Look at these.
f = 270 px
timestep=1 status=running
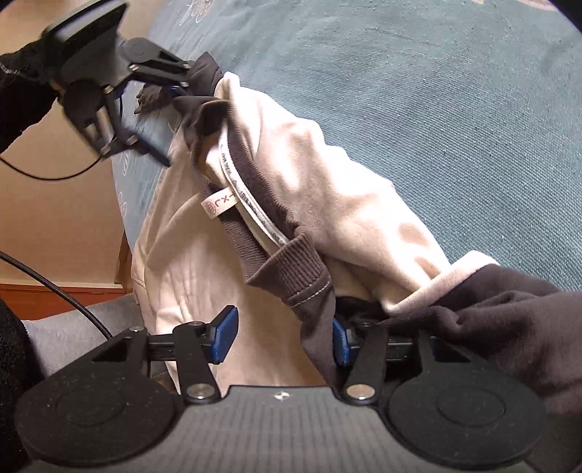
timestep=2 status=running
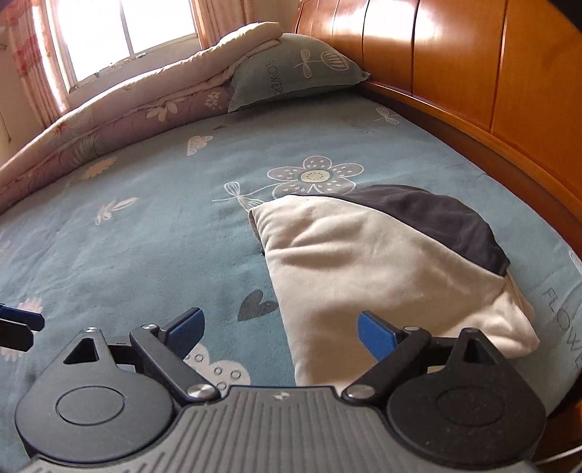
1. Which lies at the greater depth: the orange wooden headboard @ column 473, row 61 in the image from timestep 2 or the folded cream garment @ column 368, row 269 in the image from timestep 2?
the orange wooden headboard
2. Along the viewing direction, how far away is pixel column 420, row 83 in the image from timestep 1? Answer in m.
0.117 metres
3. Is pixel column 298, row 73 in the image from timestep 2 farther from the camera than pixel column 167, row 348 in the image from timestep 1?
yep
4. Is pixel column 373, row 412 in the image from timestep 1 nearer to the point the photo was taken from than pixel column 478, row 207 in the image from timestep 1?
yep
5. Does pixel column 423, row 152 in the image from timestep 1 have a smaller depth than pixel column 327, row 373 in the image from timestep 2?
yep
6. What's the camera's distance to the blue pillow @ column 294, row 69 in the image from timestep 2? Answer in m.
0.687 metres
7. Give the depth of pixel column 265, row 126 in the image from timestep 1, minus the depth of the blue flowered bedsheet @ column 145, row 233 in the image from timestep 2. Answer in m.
-0.230 metres
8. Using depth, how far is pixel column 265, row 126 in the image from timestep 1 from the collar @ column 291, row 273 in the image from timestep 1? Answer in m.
0.103 metres
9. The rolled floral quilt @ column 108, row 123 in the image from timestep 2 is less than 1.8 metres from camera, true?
yep
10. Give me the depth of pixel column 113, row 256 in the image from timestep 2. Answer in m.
0.371 metres
